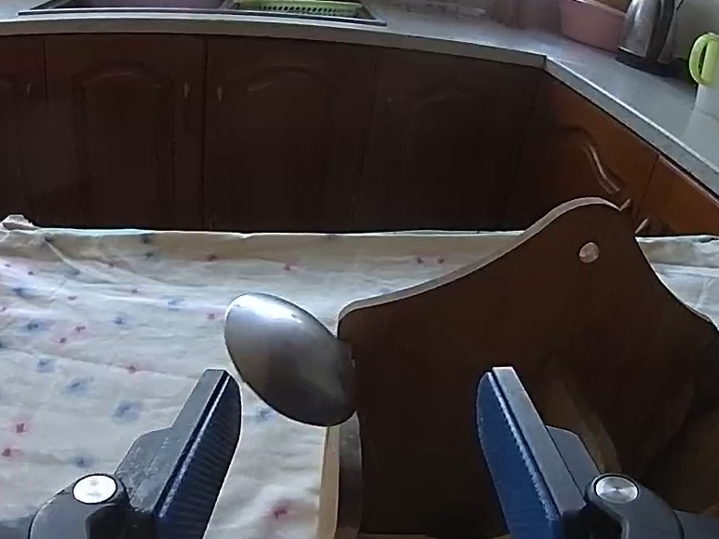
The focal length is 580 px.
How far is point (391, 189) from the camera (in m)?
1.280
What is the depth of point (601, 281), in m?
0.168
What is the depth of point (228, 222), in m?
1.273
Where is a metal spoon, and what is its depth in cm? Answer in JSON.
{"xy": [295, 364], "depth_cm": 11.6}
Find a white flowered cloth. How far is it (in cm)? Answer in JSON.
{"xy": [47, 347], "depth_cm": 31.9}
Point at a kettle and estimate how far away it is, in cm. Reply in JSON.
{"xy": [647, 45], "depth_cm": 121.4}
